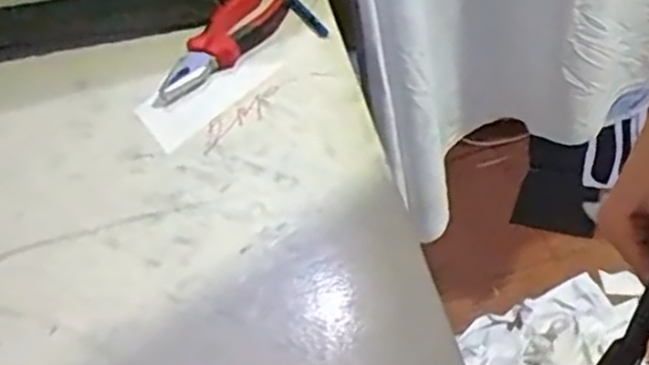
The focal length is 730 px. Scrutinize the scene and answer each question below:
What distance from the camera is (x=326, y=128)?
1.874 feet

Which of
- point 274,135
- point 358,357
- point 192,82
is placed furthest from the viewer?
point 192,82

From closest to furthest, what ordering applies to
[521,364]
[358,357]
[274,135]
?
[358,357]
[274,135]
[521,364]

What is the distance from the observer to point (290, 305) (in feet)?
1.503

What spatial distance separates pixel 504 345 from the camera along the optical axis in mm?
1312

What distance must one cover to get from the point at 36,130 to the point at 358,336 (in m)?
0.356

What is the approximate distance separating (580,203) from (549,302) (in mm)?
305

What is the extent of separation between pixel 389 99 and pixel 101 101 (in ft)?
1.037

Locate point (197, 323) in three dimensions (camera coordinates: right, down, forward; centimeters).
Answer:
(-7.1, 8.5, 47.0)

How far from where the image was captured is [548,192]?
159.4cm

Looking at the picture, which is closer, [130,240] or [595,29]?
[130,240]

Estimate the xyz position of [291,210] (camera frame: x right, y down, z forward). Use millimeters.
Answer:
(-18, 19, 515)

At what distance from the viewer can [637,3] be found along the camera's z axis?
0.979 m

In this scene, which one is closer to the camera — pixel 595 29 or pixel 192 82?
pixel 192 82

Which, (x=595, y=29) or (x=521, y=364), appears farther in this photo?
(x=521, y=364)

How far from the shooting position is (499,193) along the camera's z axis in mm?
1615

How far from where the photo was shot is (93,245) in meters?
0.534

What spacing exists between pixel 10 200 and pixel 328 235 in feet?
0.805

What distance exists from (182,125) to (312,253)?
186 mm

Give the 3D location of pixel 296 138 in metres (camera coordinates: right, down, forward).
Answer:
(-0.017, -0.034, 0.573)

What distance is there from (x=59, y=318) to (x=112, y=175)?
0.409 feet

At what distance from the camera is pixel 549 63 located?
111.1 cm

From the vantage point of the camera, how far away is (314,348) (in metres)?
0.432
